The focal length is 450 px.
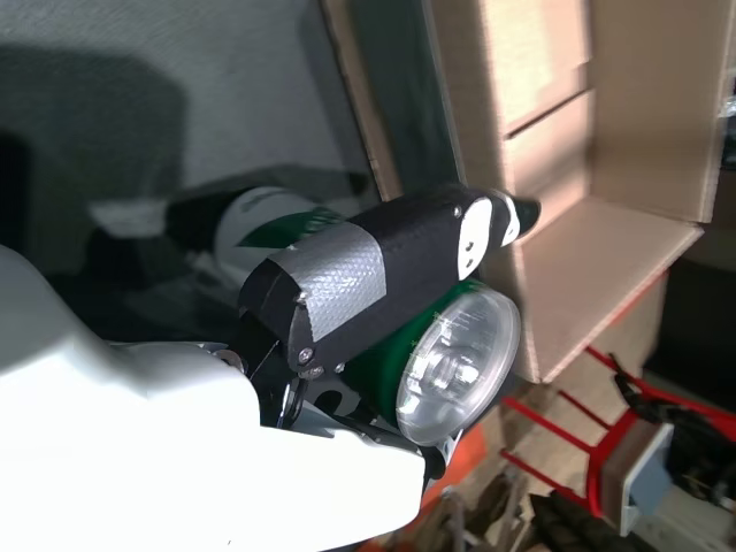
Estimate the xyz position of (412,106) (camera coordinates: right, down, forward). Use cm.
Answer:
(1.8, -7.6, 19.8)

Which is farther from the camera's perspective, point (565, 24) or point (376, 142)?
point (565, 24)

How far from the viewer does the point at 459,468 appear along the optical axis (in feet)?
6.20

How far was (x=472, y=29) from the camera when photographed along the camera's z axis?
0.15m

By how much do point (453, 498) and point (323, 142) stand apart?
6.564ft

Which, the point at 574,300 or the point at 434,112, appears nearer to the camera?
the point at 434,112

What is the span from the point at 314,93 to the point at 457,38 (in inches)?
3.35

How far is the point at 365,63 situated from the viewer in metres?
0.21

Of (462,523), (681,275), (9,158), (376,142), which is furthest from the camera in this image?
(681,275)

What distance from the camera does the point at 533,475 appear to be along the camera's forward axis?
2.26 m

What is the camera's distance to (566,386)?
7.553ft

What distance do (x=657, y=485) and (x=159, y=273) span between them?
1983mm

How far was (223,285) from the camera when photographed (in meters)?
0.23

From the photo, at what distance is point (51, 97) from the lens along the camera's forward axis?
0.16 meters

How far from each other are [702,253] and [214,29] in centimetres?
281.1

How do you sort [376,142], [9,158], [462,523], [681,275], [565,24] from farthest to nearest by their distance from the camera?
[681,275]
[462,523]
[565,24]
[376,142]
[9,158]

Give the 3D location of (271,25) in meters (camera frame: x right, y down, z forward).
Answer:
(-0.044, -0.111, 0.197)

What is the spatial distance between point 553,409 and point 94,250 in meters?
2.45

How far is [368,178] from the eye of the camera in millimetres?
258

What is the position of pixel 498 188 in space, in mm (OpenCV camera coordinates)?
(53, -38, 187)

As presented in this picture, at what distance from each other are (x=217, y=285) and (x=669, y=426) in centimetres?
177.5

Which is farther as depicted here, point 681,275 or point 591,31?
point 681,275

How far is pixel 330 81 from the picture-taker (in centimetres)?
22.3
